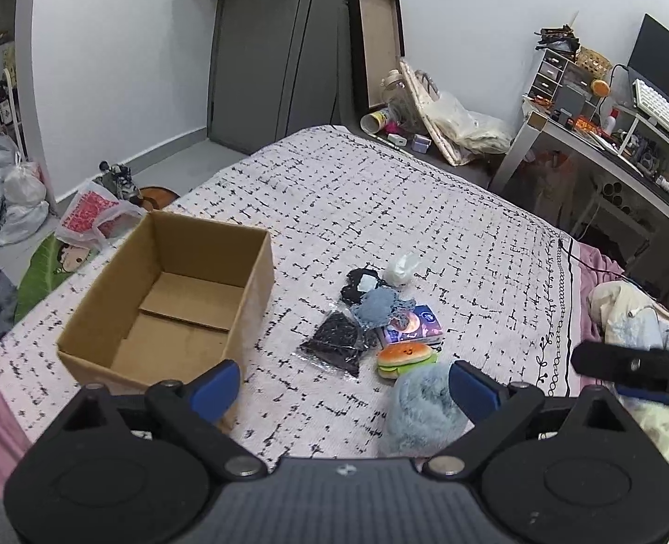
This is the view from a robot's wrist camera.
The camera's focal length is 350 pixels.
open brown cardboard box pixel ... (172,306)
Euclidean the bed seen at (442,213)–the spot at (559,313) ... 0.275m
fluffy blue plush toy visible ... 1
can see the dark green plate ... 0
